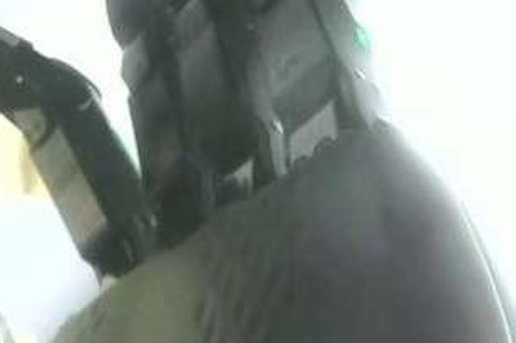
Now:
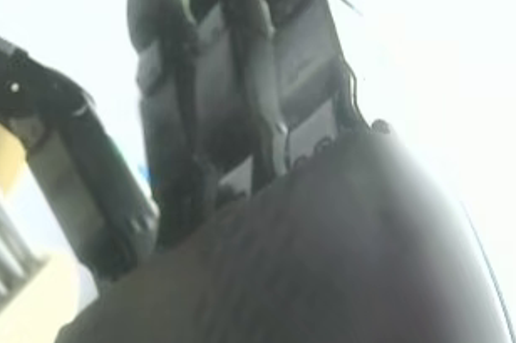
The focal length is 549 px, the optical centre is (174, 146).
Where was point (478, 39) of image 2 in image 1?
[461, 108]
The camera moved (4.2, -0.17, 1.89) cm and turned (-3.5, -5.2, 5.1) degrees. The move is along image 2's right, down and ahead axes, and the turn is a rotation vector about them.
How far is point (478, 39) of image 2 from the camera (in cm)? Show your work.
In image 1: (461, 108)
Lens distortion: small
With the camera's turn undone = (461, 108) rotated by (3.5, 5.2, -5.1) degrees = (524, 42)
Disparity in x = 524 − 478 = 46 px
Pixels from centre = 524 − 174 = 350 px
Depth = (focal length × move right − pixels from centre × move ahead) / disparity = (549 × 4.2 − 350 × 1.89) / 46 = (2305.8 − 661.5) / 46 = 1644.3 / 46 = 35.7 cm
